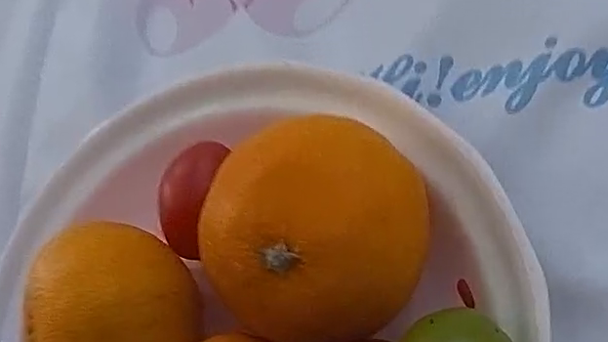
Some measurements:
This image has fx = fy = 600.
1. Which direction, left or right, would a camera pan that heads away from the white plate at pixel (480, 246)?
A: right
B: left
B
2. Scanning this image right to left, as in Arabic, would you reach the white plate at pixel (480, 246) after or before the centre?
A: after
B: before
B
